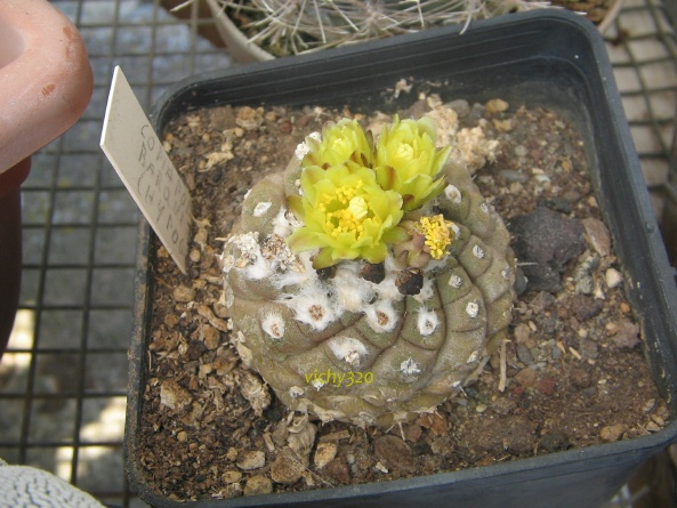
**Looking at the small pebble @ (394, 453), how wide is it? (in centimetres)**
About 0.6 cm

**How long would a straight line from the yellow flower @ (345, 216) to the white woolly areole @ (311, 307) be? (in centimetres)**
About 2.7 cm

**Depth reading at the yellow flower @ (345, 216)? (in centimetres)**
About 20.1 cm

